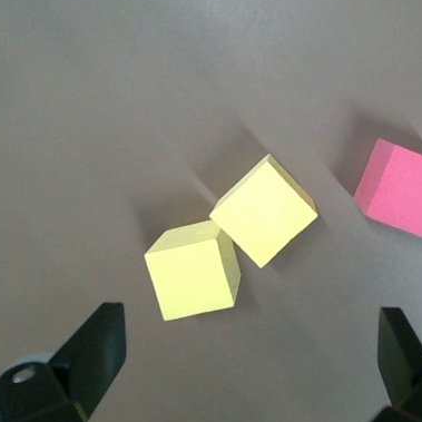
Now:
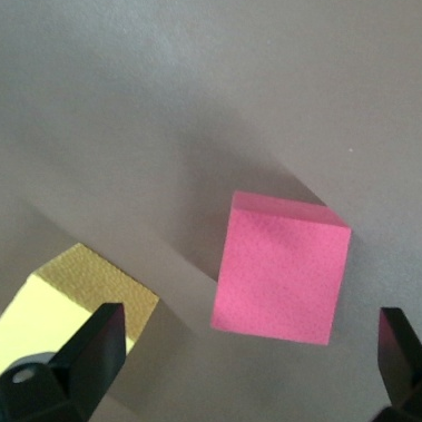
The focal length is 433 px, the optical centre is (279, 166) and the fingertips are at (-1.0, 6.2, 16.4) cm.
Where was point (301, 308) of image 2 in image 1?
out of view
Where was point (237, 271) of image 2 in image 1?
[390, 183]
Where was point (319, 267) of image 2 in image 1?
out of view
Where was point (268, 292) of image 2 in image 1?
[405, 200]
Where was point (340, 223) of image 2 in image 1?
out of view
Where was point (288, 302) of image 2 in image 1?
[416, 208]
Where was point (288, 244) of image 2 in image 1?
out of view
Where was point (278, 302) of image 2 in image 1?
[410, 207]
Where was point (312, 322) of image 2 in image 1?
out of view
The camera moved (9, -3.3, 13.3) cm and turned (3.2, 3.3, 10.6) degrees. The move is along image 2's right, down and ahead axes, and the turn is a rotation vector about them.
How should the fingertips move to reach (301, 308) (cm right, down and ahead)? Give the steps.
Match in image 1: out of view, so can't triangulate
Estimated depth ≈ 21.3 cm
Right of the camera = (x - centre x) · depth / focal length = (301 - 279) · 21.3 / 433 = 1.1 cm
Down from the camera = (y - centre y) · depth / focal length = (308 - 166) · 21.3 / 433 = 7.0 cm
Offset = (right, down, depth) - fingertips = (1.1, 7.0, 21.3) - (-1.0, 6.2, 16.4) = (2.1, 0.8, 4.9) cm
Between the fingers? no
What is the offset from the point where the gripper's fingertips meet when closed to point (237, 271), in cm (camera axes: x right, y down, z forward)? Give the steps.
Match in image 1: (390, 183)
Lens distortion: small
Corrected for the turn = (390, 183) rotated by (-3.2, -3.3, -10.6) degrees = (368, 189)
Shift in x = 368 - 237 = 131 px
Pixels from centre = 368 - 279 = 89 px
Depth = (focal length · move right - pixels from centre · move ahead) / shift = (433 · 9 - 89 · 13.3) / 131 = (3897 - 1183.7) / 131 = 2713.3 / 131 = 20.7 cm
Right of the camera = (x - centre x) · depth / focal length = (237 - 279) · 20.7 / 433 = -2.0 cm
Down from the camera = (y - centre y) · depth / focal length = (271 - 166) · 20.7 / 433 = 5.0 cm
Offset = (right, down, depth) - fingertips = (-2.0, 5.0, 20.7) - (-1.0, 6.2, 16.4) = (-1.0, -1.2, 4.3) cm
Between the fingers? no
